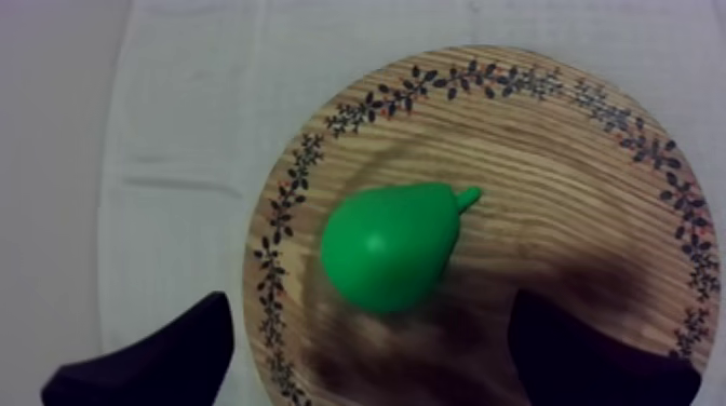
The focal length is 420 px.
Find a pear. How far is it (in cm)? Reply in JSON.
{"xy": [389, 247], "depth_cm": 22.2}
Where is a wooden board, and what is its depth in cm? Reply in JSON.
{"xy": [573, 184], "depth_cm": 23.1}
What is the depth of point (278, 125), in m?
0.322
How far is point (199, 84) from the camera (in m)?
0.359
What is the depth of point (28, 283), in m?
0.328
